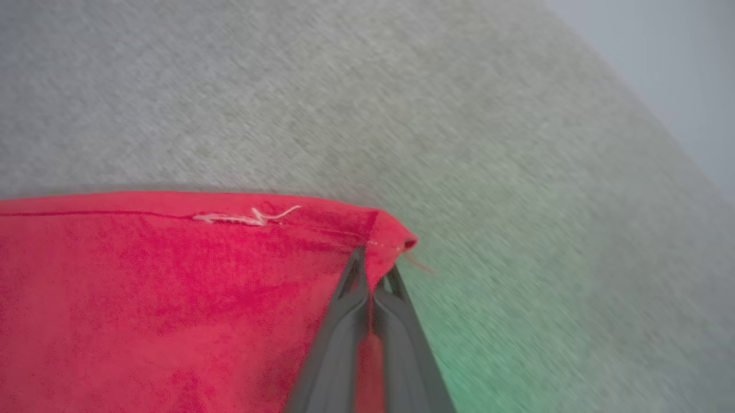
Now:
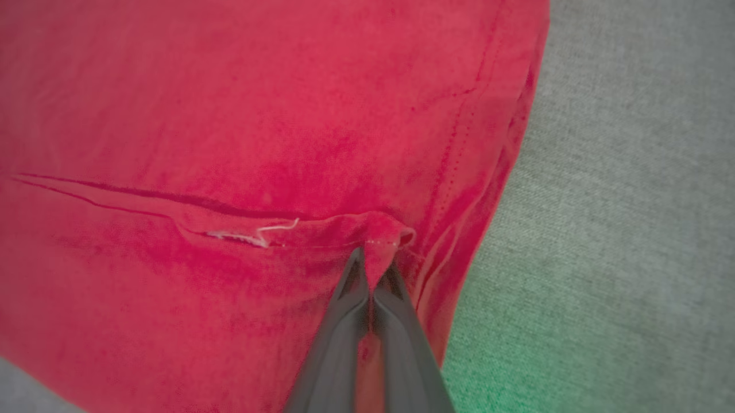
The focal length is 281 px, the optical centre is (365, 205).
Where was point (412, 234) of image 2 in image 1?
moved
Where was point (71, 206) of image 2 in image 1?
out of view
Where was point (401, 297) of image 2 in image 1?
on the gripper
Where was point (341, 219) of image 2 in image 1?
moved
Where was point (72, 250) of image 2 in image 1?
out of view
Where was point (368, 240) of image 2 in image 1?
moved
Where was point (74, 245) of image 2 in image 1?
out of view
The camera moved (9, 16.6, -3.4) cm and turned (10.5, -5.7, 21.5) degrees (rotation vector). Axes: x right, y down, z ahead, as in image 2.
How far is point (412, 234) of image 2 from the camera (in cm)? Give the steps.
In image 1: it moved, so can't triangulate
Depth ≈ 9.8 cm
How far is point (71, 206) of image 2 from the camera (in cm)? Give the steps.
In image 1: out of view, so can't triangulate
Depth ≈ 11.3 cm
